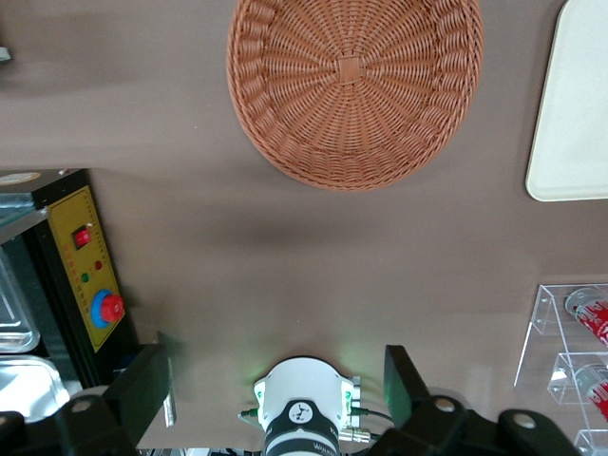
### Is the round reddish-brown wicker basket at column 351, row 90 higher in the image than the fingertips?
Yes.

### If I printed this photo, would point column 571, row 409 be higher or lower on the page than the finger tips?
Lower.

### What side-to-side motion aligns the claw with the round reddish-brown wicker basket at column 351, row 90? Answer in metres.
0.072 m to the right.

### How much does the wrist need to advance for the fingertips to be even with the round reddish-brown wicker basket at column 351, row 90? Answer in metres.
0.341 m.

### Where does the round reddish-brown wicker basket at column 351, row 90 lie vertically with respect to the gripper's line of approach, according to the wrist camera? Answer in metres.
0.181 m up.

